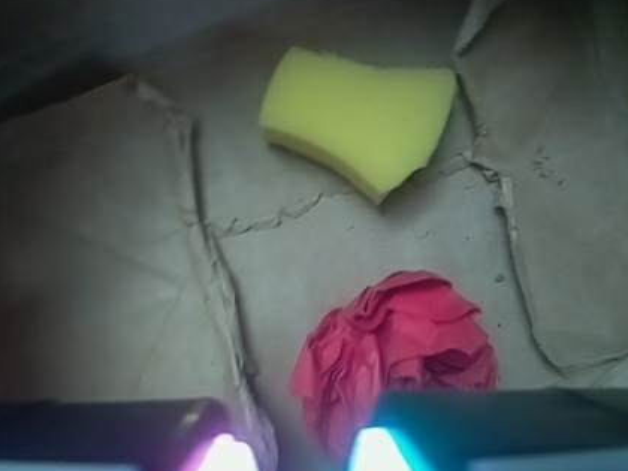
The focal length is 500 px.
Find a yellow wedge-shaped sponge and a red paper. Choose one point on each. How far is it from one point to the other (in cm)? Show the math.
Yellow wedge-shaped sponge: at (368, 121), depth ≈ 14.7 cm
Red paper: at (352, 371), depth ≈ 14.3 cm
Gap in the image plane ≈ 7.4 cm
Depth gap = 14.7 - 14.3 = 0.4 cm
Straight-line distance = √(gap in the image plane² + depth gap²) = √(7.4² + 0.4²) = 7.4 cm
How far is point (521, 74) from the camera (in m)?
0.170
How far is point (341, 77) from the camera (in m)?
0.147
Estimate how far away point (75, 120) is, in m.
0.171
